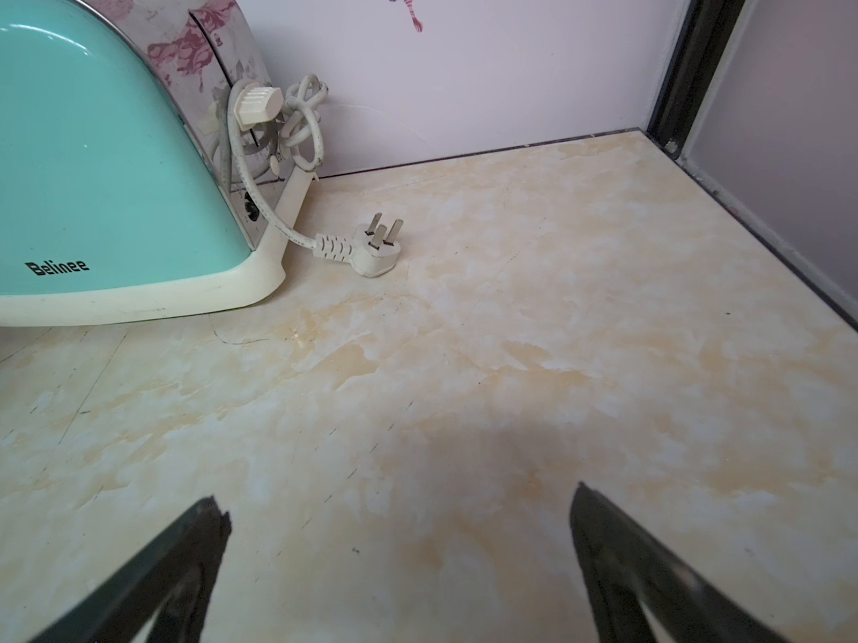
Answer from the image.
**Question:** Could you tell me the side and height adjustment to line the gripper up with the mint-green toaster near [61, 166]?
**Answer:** 0.192 metres to the left and 0.065 metres up.

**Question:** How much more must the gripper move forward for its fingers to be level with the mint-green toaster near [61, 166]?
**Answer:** Approximately 0.151 metres.

